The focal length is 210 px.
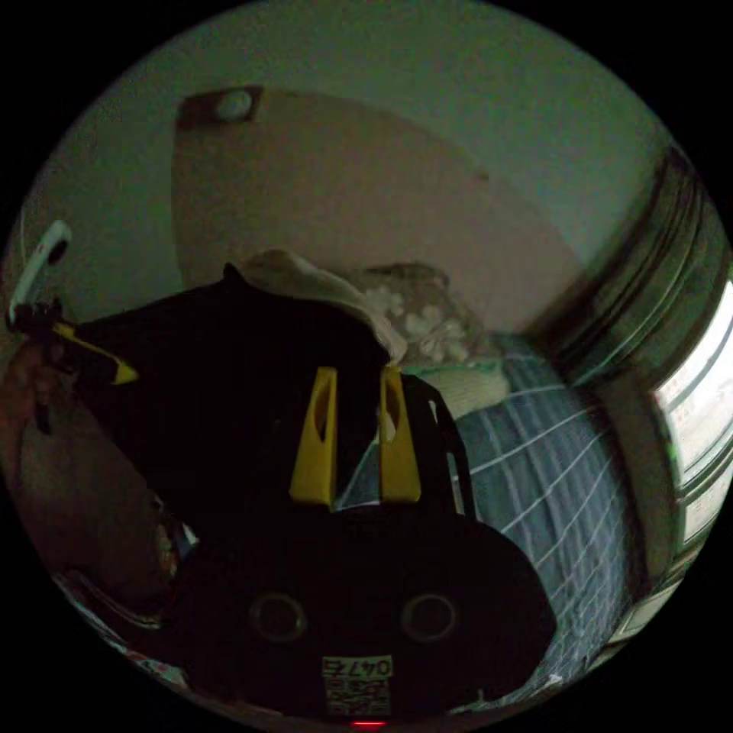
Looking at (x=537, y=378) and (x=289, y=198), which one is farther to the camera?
(x=537, y=378)

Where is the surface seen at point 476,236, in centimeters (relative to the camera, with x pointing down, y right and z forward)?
(-49.7, 39.5, 64.1)

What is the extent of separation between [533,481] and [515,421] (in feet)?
0.843

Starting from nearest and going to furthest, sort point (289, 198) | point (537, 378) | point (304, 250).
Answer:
point (289, 198) → point (304, 250) → point (537, 378)

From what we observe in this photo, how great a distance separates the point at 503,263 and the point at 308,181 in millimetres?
832

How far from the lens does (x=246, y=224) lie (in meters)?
0.454

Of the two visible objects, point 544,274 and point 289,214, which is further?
point 544,274

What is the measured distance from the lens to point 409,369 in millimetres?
505

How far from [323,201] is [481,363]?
25.66 inches

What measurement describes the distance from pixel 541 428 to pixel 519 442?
0.747ft

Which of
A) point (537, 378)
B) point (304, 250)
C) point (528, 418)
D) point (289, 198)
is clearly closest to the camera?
point (289, 198)

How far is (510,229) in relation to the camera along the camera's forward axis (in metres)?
0.620

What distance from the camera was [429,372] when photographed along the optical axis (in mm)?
539

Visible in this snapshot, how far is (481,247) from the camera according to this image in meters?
0.685

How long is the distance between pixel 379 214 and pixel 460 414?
2.095 feet

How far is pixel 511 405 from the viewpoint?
81.3cm

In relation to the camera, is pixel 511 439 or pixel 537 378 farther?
pixel 537 378

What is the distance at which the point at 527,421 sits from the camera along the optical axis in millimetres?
788

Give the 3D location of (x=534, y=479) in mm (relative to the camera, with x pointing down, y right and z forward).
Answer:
(411, 627, 613)

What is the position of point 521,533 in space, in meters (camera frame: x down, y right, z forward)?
(0.528, 0.499, 0.473)

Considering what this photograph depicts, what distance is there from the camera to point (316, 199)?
456 mm

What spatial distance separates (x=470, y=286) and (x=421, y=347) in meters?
0.554

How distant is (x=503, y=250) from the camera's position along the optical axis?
0.706 meters
